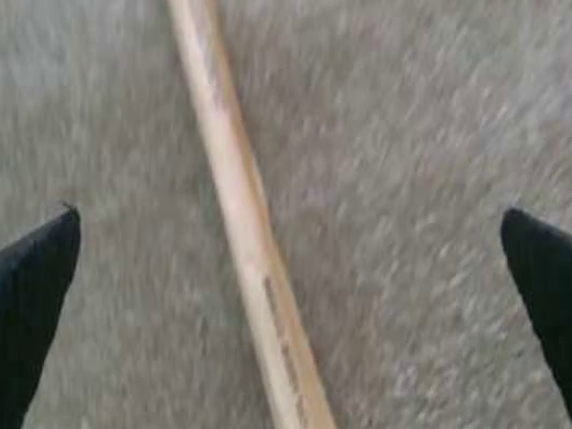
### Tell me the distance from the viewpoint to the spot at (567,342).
0.107 m

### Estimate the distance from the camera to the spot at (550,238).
0.113 m

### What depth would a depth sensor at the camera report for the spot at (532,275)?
0.119 m

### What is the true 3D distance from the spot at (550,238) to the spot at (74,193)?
0.192 m

